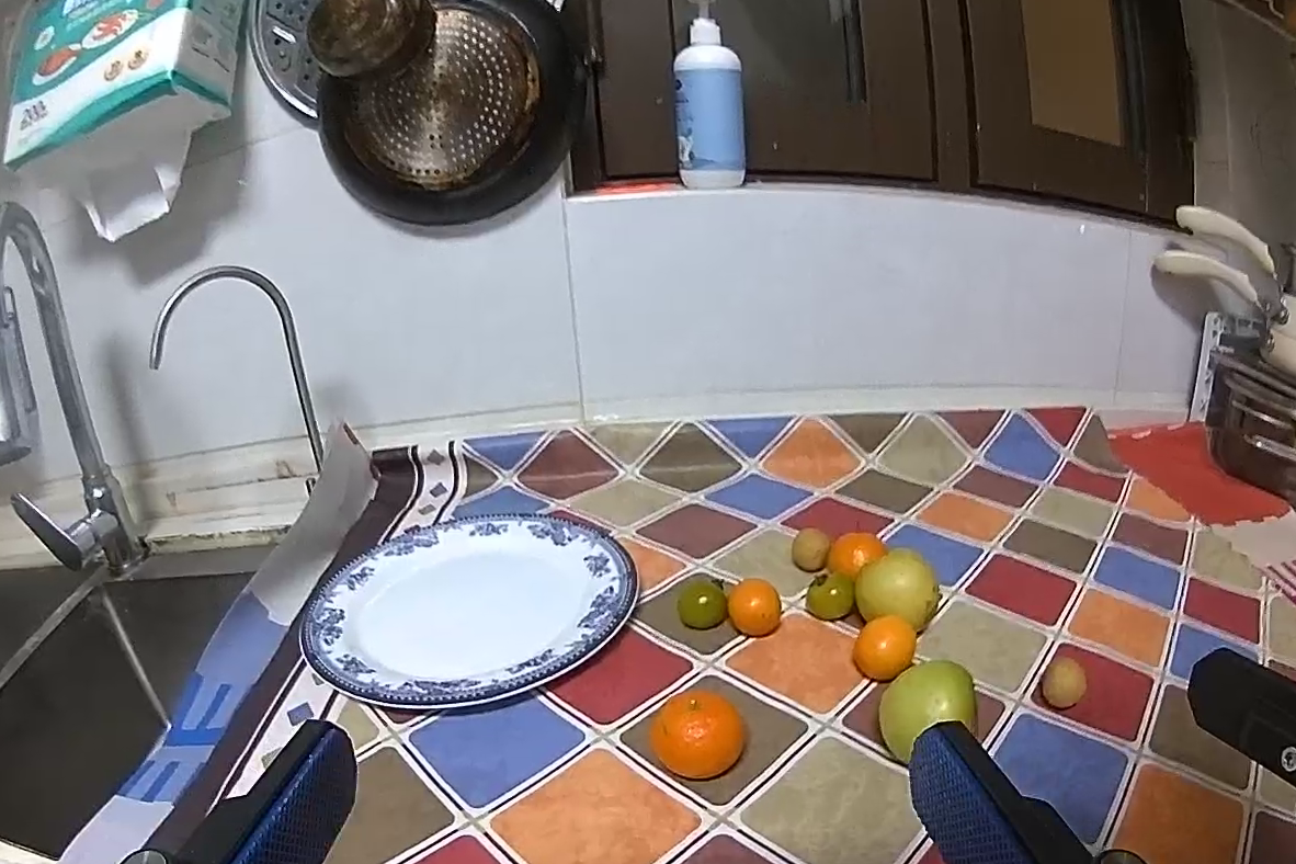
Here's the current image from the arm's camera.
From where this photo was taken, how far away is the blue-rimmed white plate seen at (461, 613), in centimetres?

42.4 centimetres

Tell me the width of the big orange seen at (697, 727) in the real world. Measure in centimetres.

4.1 centimetres

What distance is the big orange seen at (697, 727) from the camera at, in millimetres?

285 millimetres

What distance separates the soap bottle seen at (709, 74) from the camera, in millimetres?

473 millimetres

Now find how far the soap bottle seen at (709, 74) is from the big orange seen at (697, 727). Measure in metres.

0.512 metres

